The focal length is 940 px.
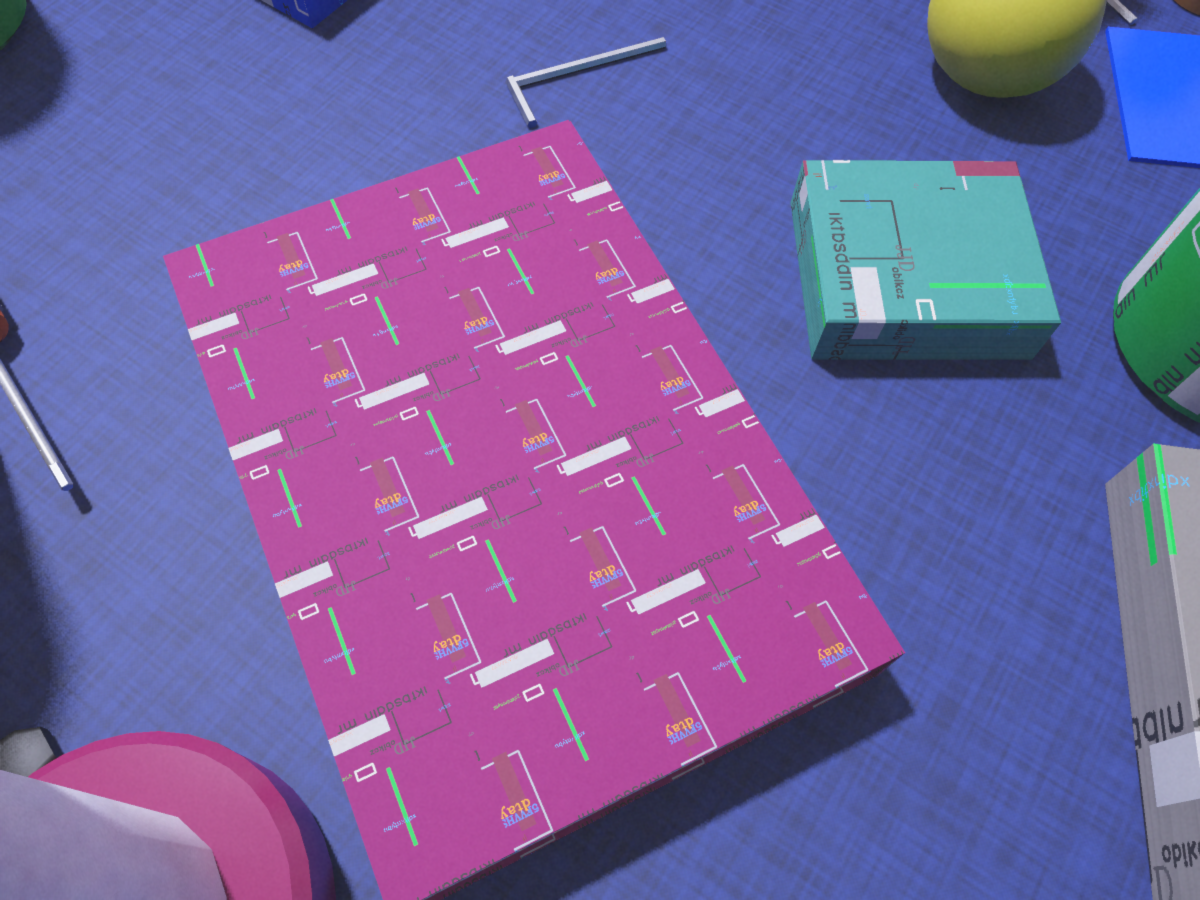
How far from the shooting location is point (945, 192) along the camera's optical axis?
36.2 centimetres

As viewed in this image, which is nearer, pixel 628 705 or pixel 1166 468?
pixel 628 705

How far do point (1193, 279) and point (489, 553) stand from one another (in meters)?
0.25

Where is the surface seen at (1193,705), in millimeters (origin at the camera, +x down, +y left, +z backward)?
(73, -169, -268)

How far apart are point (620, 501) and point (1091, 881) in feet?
0.58

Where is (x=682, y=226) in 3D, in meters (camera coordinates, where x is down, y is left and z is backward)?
(-0.092, -0.034, -0.385)

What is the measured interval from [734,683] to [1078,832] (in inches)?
4.57

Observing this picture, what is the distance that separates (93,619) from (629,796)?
0.598 feet

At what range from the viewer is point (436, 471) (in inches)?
11.81

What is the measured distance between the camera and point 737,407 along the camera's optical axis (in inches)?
12.31

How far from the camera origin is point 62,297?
0.36 metres

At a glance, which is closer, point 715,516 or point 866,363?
point 715,516

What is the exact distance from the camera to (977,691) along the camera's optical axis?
0.990ft

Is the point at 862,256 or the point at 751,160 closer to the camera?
the point at 862,256

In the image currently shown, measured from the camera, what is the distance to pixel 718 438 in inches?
12.10

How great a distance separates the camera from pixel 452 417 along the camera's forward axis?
12.16 inches

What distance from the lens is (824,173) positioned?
0.36 m
